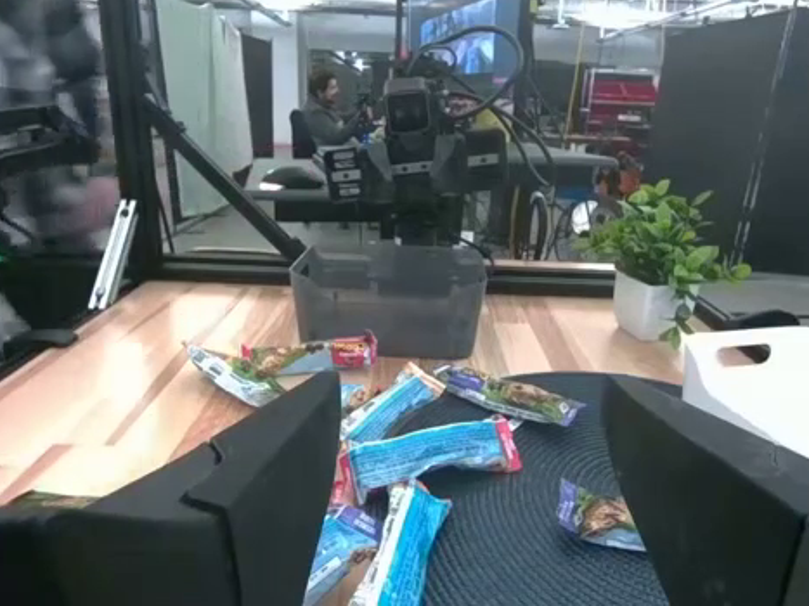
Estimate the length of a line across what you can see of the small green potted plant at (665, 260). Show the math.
Real span ≈ 13.9 cm
Edge pixels: (631, 196), (692, 309)
Span in pixels = √((692 - 631)² + (309 - 196)²) = 128 px
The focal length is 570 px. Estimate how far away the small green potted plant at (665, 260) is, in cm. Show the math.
Depth = focal length × real span / span in pixels = 570 × 13.9 / 128 = 61.9 cm
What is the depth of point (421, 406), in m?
0.47
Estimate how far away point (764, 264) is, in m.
3.76
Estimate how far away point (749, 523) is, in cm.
6.6
